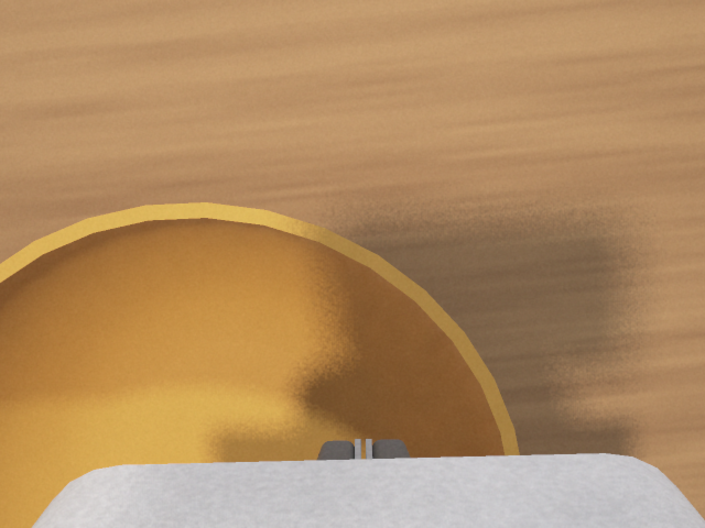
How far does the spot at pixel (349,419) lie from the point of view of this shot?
about 19.5 centimeters
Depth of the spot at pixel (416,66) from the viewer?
about 18.0 centimeters
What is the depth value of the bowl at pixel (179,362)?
about 19.3 centimeters
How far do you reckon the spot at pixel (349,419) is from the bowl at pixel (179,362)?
about 4.7 centimeters
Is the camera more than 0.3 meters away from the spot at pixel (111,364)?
nope
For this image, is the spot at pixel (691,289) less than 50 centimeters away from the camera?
yep
